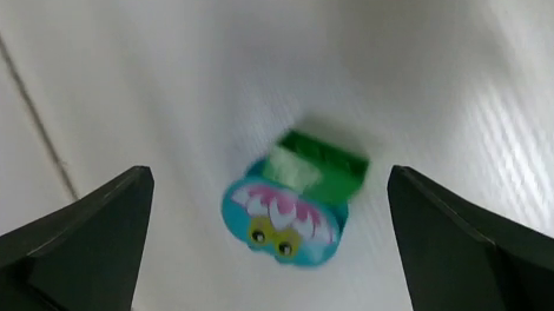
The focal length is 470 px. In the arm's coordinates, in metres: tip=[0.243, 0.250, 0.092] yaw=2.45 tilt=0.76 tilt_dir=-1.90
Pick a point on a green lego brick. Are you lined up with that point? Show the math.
Green lego brick: at (323, 172)
Spot straight below the gripper: (334, 123)
Gap right in the image ≈ 0.001 m
Gap up in the image ≈ -0.019 m
Image right, in the arm's axes = (cos(yaw), sin(yaw)) = (cos(2.45), sin(2.45)) = (-0.770, 0.638)
Image up, in the arm's axes = (-sin(yaw), cos(yaw)) = (-0.638, -0.770)
Move = gap right * image right + gap up * image up = 0.001 * (-0.770, 0.638) + (-0.019) * (-0.638, -0.770) = (0.011, 0.015) m
New position = tip + move = (0.243, 0.250) + (0.011, 0.015) = (0.254, 0.265) m
Distance to move = sqrt(0.011^2 + 0.015^2) = 0.019 m
Lined up (within 0.02 m)? 0.019 < 0.02, so yes
